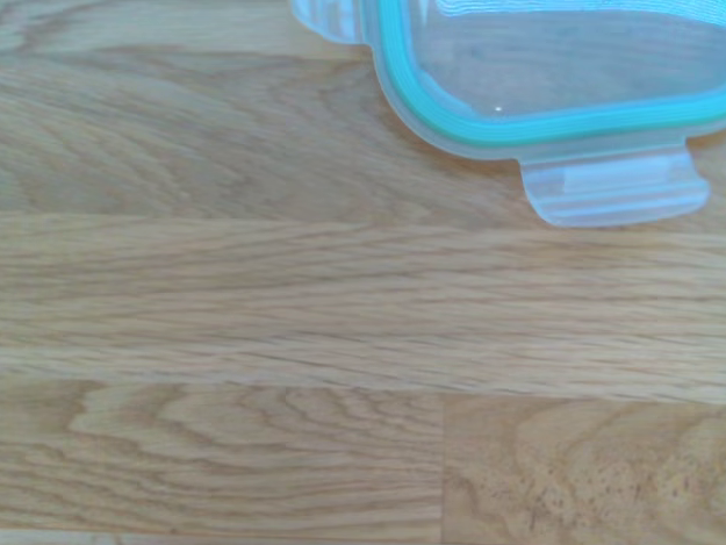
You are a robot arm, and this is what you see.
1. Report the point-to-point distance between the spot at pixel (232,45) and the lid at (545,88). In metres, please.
0.098 metres
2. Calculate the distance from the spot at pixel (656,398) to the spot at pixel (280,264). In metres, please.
0.121 metres
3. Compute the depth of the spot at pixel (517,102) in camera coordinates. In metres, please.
0.217 metres
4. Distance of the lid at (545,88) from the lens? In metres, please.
0.217 metres
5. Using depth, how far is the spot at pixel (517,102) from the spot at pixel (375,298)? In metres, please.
0.075 metres
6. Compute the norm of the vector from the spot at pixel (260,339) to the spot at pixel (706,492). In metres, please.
0.141 metres
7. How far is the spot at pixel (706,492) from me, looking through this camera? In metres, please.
0.208 metres
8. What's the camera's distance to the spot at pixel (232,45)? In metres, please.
0.220 metres
